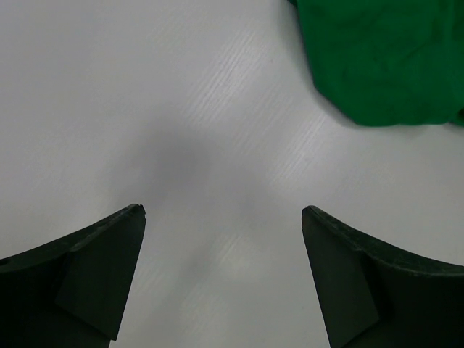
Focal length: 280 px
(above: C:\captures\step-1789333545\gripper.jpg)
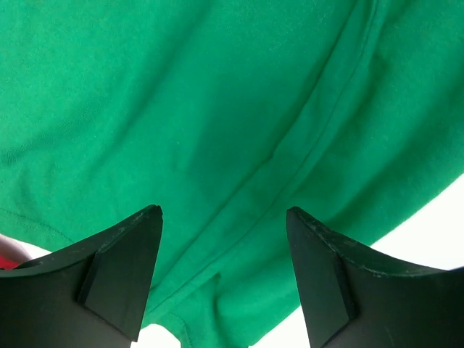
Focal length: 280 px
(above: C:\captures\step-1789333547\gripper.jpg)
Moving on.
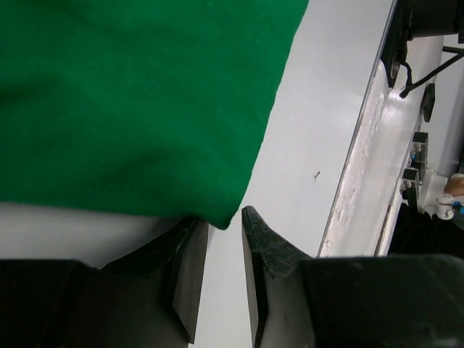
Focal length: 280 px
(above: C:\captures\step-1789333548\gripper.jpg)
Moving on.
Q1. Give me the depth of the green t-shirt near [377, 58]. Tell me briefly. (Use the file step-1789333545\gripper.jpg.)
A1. 29.0cm or so.

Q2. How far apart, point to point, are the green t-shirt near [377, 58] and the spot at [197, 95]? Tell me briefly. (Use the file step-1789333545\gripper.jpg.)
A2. ~18.9cm

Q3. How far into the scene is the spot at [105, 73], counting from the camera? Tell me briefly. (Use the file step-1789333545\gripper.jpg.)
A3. Around 25.2cm.

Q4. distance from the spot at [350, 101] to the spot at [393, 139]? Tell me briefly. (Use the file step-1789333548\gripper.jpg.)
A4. About 32.2cm apart.

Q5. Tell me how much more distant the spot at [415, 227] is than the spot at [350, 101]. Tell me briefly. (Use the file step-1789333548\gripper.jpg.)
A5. About 67.6cm further away.

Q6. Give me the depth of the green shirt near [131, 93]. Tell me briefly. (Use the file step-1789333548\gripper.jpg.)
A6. The camera is 10.2cm from the green shirt near [131, 93].

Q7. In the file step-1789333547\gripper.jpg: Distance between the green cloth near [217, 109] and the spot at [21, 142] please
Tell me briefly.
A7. I'd say 14.6cm.

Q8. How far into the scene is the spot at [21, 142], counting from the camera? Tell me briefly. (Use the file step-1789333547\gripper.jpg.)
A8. Roughly 19.5cm.

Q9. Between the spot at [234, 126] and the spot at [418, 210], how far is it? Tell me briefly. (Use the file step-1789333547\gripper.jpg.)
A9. Estimated: 10.4cm.

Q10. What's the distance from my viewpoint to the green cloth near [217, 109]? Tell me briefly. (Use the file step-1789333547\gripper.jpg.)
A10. Maybe 15.3cm.

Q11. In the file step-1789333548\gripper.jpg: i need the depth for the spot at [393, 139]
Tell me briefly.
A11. The spot at [393, 139] sits about 56.6cm away.

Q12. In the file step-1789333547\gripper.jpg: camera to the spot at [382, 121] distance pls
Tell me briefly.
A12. Somewhere near 13.5cm.

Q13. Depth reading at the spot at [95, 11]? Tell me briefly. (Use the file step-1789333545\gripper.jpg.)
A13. About 24.9cm.

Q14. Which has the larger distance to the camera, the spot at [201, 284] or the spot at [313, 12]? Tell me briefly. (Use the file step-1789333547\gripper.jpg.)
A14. Looks like the spot at [201, 284].

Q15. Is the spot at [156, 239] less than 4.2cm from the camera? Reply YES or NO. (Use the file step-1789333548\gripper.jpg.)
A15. NO

